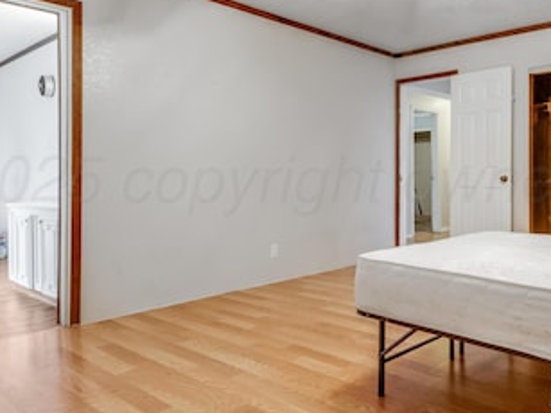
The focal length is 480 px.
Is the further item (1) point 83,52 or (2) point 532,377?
(1) point 83,52

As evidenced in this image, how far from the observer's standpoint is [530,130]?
4504 millimetres

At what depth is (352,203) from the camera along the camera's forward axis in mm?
5615

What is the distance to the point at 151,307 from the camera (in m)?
4.12

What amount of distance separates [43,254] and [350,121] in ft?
10.8

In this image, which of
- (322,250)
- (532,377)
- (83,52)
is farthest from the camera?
(322,250)

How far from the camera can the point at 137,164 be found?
403cm

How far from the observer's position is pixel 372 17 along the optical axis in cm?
455

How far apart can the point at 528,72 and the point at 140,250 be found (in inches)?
159

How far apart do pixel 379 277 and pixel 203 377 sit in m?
1.14

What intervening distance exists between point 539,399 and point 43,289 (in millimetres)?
4052

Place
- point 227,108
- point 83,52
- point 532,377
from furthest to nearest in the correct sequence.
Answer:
point 227,108
point 83,52
point 532,377

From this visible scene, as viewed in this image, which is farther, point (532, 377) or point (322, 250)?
point (322, 250)

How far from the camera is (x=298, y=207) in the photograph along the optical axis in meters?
5.10

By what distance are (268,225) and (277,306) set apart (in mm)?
1015

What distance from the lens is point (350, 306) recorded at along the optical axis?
392 cm

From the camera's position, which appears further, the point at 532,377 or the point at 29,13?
the point at 29,13

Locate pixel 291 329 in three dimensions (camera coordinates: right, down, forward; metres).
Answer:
(0.15, 0.86, 3.44)

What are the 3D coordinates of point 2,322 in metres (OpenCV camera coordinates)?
(-1.93, 0.84, 4.04)

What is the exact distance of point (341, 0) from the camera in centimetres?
414

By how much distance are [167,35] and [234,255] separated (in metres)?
2.00

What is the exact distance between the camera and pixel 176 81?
4177mm

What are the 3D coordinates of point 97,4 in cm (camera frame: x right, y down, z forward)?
(-126, -150, 378)
